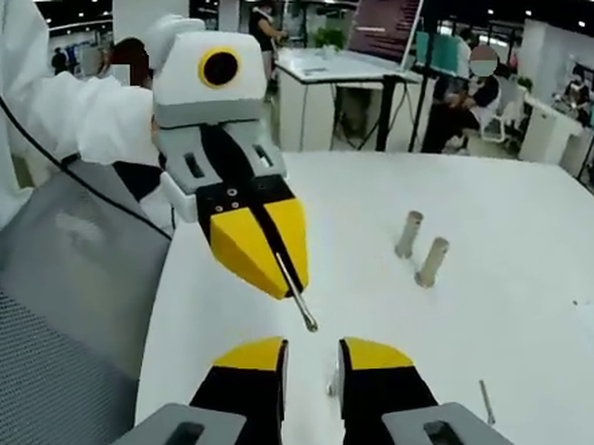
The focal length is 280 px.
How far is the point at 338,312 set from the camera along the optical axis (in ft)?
0.950

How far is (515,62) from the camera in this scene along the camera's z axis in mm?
3479

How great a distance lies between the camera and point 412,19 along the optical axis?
479 millimetres

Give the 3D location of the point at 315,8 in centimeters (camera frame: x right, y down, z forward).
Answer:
(34.6, -401.6, 423.7)

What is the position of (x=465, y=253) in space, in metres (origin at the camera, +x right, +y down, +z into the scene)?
(0.245, 0.047, 0.361)

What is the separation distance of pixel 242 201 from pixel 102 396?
9.61 inches

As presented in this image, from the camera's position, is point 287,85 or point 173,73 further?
point 287,85

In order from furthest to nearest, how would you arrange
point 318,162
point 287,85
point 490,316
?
point 287,85 → point 318,162 → point 490,316

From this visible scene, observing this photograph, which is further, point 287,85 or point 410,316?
point 287,85

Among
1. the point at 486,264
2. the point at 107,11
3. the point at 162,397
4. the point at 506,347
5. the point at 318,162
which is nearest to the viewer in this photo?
the point at 162,397

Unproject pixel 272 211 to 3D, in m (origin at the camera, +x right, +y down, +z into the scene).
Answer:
(-0.012, -0.006, 0.143)

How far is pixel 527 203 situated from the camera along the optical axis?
18.96 inches

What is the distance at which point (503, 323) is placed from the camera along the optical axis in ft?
0.863

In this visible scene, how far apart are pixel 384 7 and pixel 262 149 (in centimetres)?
70.7

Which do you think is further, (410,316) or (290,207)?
(410,316)

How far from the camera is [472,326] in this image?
266 millimetres

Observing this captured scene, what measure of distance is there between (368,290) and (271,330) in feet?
0.392

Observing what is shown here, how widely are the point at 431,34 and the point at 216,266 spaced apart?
6.082 feet

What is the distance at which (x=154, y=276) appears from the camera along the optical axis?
12.69 inches

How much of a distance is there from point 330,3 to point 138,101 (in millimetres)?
5684

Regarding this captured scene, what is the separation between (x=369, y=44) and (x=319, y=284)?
685 millimetres

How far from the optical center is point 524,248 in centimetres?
36.8

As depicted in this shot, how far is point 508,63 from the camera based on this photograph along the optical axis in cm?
360.9
